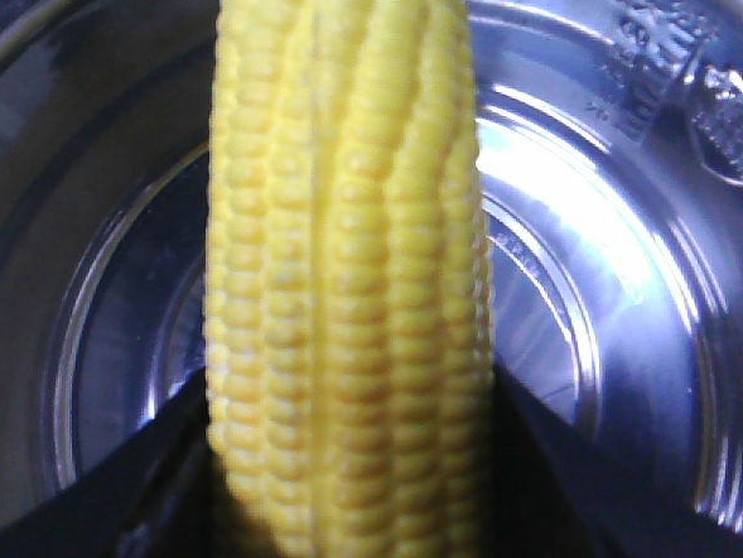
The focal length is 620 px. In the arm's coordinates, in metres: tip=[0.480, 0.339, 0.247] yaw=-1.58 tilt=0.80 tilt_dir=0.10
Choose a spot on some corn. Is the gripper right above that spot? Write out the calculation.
Corn: pixel (346, 267)
Spot straight below the gripper: (351, 410)
Offset right in the picture ≈ 0.005 m
Offset up in the picture ≈ 0.011 m
Picture right, in the arm's axes = (cos(yaw), sin(yaw)) = (cos(-1.58), sin(-1.58)) = (-0.009, -1.000)
Picture up, in the arm's axes = (-sin(yaw), cos(yaw)) = (1.000, -0.009)
Move = offset right × picture right + offset up × picture up = 0.005 × (-0.009, -1.000) + 0.011 × (1.000, -0.009) = (0.011, -0.005) m
Goal = tip + move = (0.480, 0.339) + (0.011, -0.005) = (0.491, 0.334) m
Distance to move = √(0.011² + (-0.005)²) = 0.012 m
Lined up (within 0.02 m)? 0.012 < 0.02, so yes
